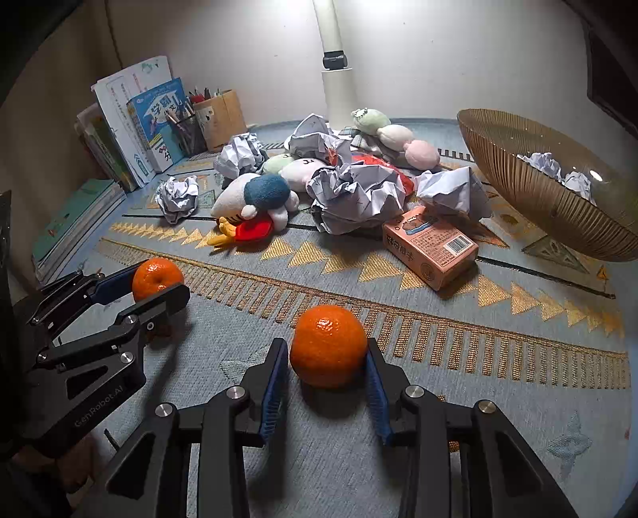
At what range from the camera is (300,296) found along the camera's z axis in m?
0.16

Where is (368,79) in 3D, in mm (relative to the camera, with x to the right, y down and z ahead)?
(76, -333, 295)

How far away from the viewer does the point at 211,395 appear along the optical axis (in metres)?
0.12

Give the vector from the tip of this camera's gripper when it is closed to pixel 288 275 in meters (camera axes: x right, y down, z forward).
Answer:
(-0.025, -0.042, 0.043)

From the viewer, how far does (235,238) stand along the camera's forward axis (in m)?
0.19

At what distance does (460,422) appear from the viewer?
0.205 feet

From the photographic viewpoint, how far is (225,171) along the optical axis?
0.782 feet

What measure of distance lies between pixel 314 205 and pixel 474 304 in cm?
12.7

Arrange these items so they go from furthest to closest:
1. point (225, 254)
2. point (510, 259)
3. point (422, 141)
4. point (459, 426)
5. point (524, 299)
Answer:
point (422, 141), point (225, 254), point (510, 259), point (524, 299), point (459, 426)

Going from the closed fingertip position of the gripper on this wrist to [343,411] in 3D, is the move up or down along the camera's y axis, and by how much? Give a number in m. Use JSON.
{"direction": "down", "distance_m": 0.027}

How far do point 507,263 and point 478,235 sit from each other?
0.04m

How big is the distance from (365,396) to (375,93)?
42.6 cm

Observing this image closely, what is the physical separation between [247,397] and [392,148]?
27.0 centimetres

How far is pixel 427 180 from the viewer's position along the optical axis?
0.15 meters

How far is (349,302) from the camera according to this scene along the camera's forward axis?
149 mm

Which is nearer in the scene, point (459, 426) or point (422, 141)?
point (459, 426)

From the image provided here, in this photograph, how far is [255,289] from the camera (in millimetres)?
168

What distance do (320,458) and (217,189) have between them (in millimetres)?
316

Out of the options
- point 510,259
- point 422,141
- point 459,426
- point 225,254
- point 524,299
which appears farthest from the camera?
point 422,141

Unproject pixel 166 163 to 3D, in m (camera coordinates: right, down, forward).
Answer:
(-0.363, -0.279, 0.441)

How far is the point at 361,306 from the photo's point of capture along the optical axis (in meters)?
0.15

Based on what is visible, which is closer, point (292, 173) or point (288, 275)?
point (288, 275)

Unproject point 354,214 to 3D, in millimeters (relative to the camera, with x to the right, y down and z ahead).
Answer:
(22, -46, 161)

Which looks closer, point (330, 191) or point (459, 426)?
point (459, 426)

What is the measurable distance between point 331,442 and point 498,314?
0.12 m

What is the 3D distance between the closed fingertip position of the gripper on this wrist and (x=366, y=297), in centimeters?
4.3

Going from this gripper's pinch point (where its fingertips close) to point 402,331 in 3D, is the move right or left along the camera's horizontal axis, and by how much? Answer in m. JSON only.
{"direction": "right", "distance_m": 0.044}
